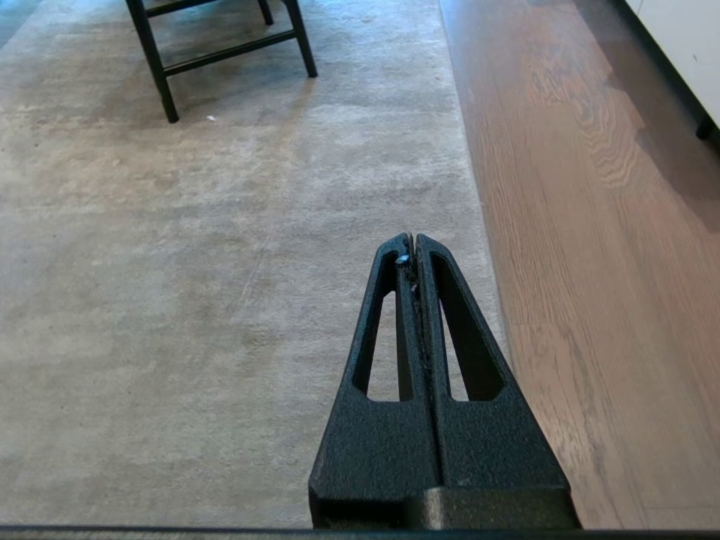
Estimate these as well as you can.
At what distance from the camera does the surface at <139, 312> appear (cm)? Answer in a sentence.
Seen from the camera, the surface at <139, 312> lies at a depth of 92.0 cm.
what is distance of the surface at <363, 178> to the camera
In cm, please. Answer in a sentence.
The surface at <363, 178> is at a depth of 109.3 cm.
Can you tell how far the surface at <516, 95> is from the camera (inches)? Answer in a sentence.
The camera sees the surface at <516, 95> at a depth of 49.0 in.
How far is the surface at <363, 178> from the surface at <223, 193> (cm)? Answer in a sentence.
The vector from the surface at <363, 178> to the surface at <223, 193> has a length of 32.0 cm.
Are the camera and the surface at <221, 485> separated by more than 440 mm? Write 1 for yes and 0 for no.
1
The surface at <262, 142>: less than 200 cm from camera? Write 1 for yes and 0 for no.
1
